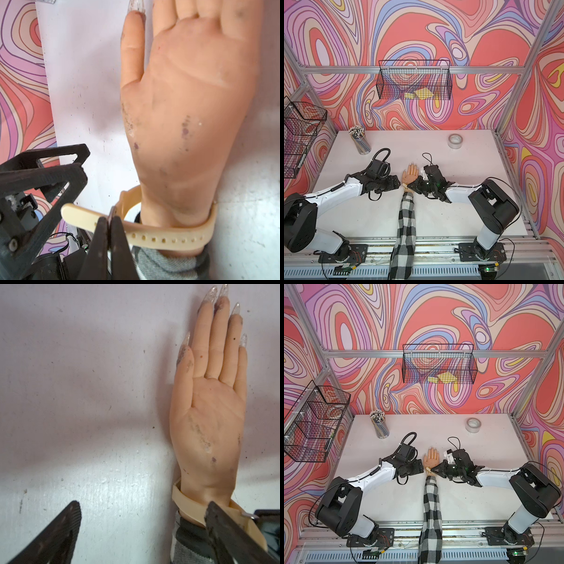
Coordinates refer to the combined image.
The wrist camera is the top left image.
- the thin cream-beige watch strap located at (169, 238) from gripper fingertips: 3.4 centimetres
